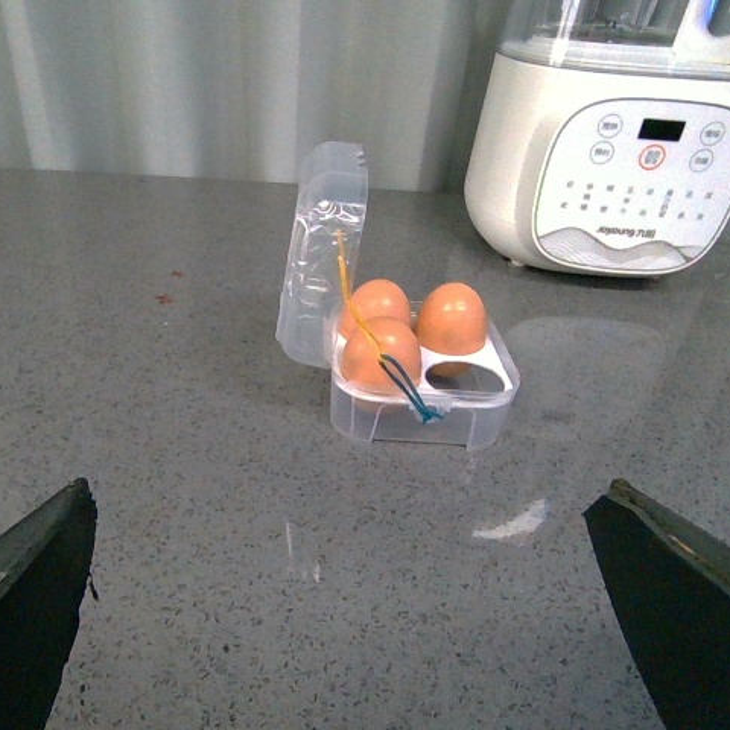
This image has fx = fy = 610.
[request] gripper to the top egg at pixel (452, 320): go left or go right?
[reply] Right
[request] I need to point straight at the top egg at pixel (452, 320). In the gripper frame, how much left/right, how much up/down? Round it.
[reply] 0.08 m to the right; 0.07 m down
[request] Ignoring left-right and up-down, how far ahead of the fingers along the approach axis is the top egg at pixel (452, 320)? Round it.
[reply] About 0.23 m
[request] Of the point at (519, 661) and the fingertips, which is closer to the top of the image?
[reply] The fingertips
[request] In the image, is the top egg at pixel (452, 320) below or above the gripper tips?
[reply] Above
